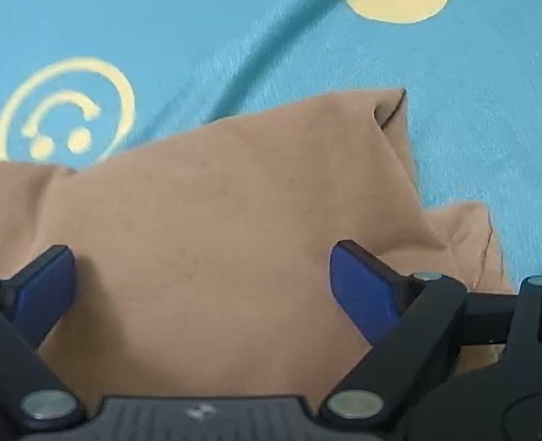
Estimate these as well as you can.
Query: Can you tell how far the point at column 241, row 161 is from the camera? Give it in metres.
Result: Roughly 0.161 metres from the viewpoint.
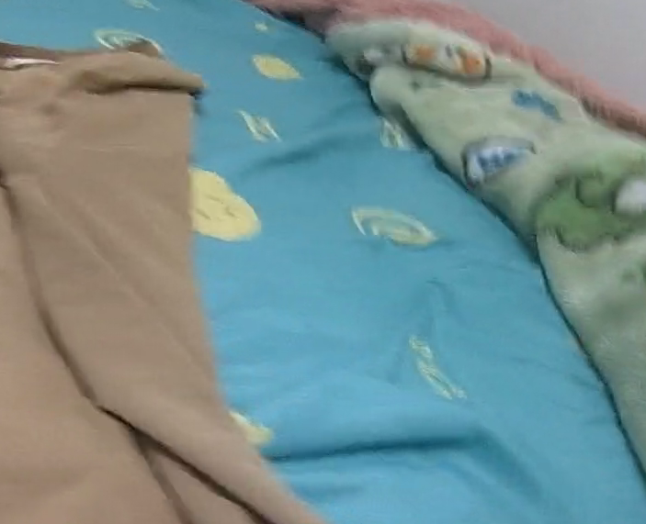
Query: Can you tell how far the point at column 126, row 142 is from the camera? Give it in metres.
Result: Roughly 0.438 metres from the viewpoint.
